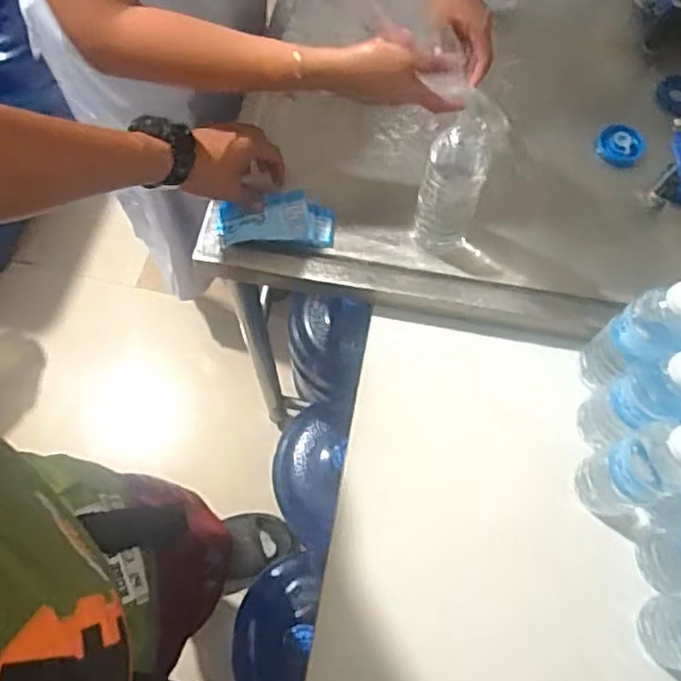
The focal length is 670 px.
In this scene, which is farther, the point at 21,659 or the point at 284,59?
the point at 284,59

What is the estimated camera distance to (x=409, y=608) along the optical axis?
2.402 ft

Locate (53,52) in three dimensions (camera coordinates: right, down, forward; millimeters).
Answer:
(-406, -410, 918)

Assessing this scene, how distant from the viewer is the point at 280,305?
1787 millimetres

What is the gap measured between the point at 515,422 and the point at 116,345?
1271mm

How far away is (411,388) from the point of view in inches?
30.65

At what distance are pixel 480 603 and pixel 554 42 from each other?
79.3cm

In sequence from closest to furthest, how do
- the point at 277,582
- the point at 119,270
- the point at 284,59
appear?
the point at 284,59, the point at 277,582, the point at 119,270

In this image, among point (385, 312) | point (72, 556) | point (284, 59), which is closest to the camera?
point (72, 556)

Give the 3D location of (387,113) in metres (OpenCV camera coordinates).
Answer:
(0.063, -0.302, 0.851)

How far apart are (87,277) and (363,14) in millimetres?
1161

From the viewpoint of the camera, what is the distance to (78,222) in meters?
1.741

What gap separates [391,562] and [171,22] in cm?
59.0

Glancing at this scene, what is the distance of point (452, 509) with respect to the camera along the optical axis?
0.750 m

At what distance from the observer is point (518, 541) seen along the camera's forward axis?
738mm

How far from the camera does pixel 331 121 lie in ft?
2.817

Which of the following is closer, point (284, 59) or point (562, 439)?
point (284, 59)

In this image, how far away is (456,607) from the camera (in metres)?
0.733

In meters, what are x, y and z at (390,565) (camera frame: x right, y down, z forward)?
(0.053, 0.225, 0.734)

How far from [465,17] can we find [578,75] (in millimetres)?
327

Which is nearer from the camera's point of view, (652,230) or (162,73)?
(162,73)

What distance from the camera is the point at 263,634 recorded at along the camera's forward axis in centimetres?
120.8

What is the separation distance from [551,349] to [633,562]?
0.760 ft
